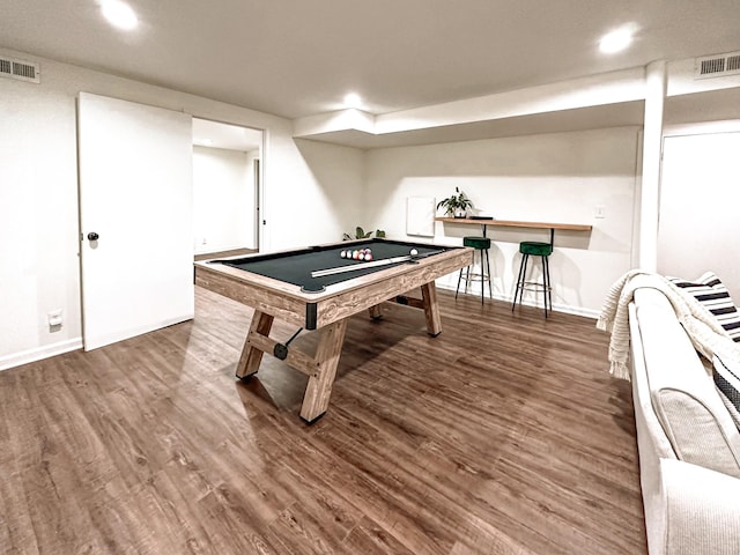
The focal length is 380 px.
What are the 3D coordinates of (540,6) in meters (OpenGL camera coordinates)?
(0.96, 1.53, -2.13)

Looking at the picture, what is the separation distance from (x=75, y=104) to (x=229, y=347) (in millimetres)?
2375

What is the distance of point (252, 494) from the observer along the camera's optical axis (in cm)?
167

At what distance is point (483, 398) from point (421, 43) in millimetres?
2472

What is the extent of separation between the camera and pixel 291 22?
2375 millimetres

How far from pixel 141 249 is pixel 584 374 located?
3988 millimetres

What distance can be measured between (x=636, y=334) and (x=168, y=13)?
3088 millimetres

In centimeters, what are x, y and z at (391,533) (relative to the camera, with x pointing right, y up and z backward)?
(8, -101, -149)

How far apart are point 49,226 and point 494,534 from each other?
148 inches

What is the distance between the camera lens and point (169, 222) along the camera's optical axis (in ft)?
12.4

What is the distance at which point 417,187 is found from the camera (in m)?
5.77

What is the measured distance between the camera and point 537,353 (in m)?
3.27

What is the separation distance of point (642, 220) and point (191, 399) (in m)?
3.71

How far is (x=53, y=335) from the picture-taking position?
10.4 ft

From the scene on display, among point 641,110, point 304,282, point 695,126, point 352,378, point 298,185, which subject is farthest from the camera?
point 298,185

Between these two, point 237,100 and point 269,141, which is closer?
point 237,100

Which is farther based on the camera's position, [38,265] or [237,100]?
[237,100]

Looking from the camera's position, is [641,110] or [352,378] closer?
[352,378]

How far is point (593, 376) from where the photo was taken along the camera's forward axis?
2.86 m

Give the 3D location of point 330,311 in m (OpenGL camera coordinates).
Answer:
(-0.21, -0.18, -1.96)

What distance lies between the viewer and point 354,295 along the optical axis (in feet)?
6.97

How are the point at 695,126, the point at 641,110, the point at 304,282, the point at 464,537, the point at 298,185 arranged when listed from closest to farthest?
the point at 464,537 < the point at 304,282 < the point at 641,110 < the point at 695,126 < the point at 298,185

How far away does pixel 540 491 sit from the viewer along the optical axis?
67.4 inches
